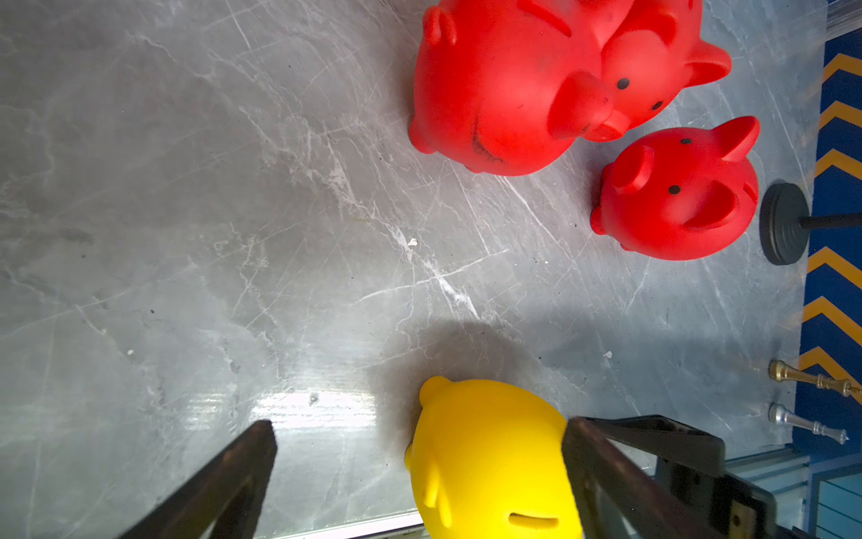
vertical gripper-frame offset to the yellow piggy bank @ (489, 457)? -> 7.3 cm down.
What's the camera's distance to the yellow piggy bank @ (489, 457)? -> 16.3 cm.
Identify whether the yellow piggy bank @ (489, 457) is left or right of the gripper in the image. -> Right.
